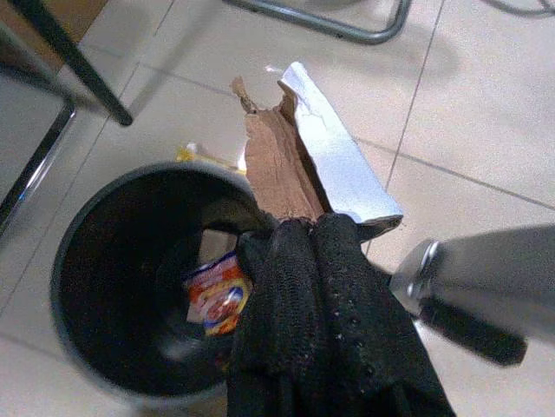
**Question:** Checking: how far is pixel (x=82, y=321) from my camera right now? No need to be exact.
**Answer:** 37 cm

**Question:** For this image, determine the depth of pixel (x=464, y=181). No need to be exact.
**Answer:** 67 cm

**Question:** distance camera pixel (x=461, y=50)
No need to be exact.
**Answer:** 74 cm

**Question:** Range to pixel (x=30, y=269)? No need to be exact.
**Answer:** 60 cm

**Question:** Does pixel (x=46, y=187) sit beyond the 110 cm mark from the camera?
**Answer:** no

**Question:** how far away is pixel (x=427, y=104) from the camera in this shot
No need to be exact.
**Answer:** 71 cm

